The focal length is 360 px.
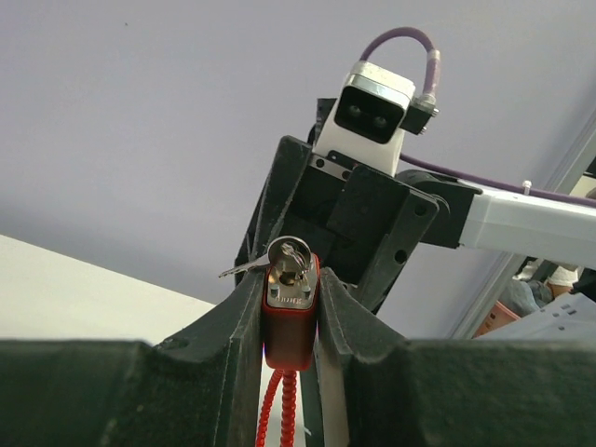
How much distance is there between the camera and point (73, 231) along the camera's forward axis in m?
0.64

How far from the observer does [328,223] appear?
0.25 m

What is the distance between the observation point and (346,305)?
10.2 centimetres

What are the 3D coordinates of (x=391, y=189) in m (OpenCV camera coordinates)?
(0.060, -0.026, 0.237)

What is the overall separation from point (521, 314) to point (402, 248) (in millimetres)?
653

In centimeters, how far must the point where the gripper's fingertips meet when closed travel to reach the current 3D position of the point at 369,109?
13.0

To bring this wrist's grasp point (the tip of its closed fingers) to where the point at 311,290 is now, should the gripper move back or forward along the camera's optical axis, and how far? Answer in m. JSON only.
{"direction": "back", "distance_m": 0.030}

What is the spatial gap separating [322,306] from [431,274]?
68.1 centimetres

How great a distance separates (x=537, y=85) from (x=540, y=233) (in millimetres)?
398

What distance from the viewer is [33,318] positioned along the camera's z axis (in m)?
0.46

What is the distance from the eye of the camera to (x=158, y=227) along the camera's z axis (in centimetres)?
65.3

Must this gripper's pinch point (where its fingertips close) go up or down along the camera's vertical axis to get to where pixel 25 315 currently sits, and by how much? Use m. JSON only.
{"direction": "down", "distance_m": 0.092}

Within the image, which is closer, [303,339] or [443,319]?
[303,339]

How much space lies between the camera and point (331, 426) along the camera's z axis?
3.48 inches

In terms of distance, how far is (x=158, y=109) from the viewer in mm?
581

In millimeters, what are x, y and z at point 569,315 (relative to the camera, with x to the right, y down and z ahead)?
(274, 88, 363)

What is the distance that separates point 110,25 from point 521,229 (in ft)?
1.99

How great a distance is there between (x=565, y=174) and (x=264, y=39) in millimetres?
564

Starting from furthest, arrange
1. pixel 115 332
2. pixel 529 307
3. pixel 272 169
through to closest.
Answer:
pixel 529 307 > pixel 115 332 > pixel 272 169

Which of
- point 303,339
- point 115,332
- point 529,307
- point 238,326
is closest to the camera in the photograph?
point 238,326

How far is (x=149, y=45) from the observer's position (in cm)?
54.5

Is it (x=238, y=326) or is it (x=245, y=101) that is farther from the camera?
(x=245, y=101)

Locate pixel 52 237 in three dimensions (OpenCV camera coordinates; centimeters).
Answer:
(-44.5, 1.4, 64.4)

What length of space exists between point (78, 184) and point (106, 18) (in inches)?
10.58

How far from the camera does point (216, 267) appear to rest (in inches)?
27.11

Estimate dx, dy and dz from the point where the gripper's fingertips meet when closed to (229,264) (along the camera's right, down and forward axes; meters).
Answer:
(-0.130, 0.048, 0.540)

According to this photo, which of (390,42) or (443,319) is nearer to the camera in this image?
(390,42)
